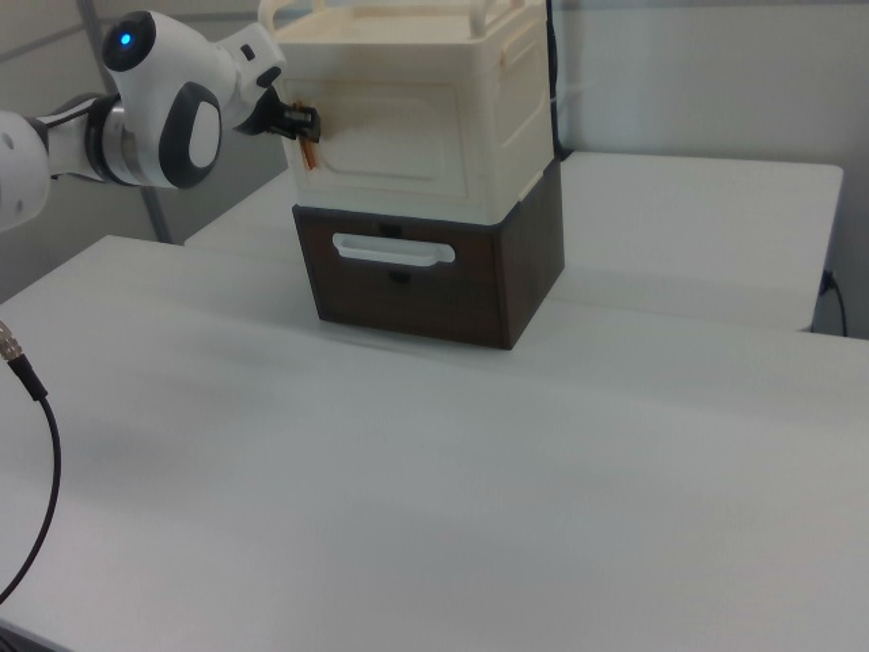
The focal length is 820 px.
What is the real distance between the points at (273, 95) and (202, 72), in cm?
14.8
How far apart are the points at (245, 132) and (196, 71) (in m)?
0.162
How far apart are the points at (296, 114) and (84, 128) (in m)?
0.271
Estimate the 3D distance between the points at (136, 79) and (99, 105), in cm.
9.3
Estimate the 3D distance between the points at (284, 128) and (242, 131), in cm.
6.9
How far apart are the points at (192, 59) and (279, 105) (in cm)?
17.9
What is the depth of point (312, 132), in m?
1.111
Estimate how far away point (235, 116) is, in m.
0.989
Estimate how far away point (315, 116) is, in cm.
109.6
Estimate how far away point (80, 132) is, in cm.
90.6
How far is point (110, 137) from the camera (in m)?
0.895
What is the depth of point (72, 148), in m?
0.901
